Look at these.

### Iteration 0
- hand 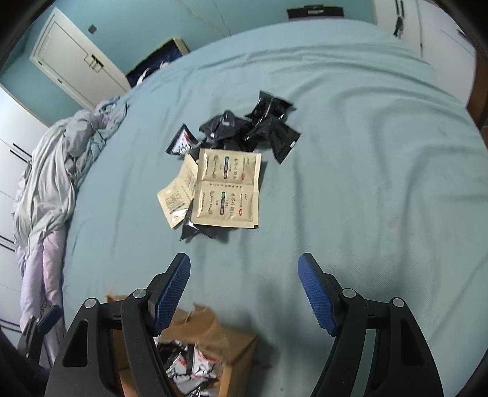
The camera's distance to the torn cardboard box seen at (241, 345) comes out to fourteen centimetres.

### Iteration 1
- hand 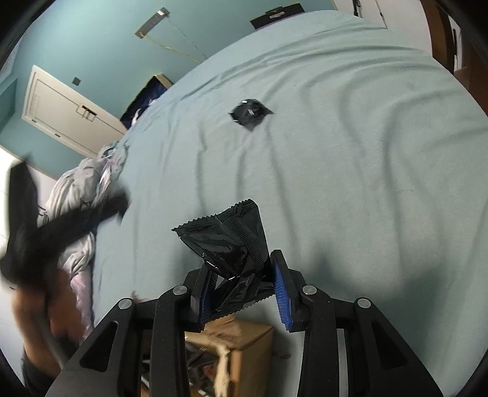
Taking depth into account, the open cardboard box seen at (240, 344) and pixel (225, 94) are forty-five centimetres apart.
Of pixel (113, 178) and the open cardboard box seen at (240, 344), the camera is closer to the open cardboard box seen at (240, 344).
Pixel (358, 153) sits eighteen centimetres from the camera.
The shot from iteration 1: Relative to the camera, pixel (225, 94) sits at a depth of thirty-eight centimetres.
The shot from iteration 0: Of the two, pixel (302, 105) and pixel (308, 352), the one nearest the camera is pixel (308, 352).
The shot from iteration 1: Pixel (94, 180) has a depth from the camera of sixty centimetres.
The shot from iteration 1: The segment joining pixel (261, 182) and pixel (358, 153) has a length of thirteen centimetres.
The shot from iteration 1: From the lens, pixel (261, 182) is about twenty-four centimetres away.
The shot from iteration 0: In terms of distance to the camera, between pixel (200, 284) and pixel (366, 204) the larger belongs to pixel (200, 284).
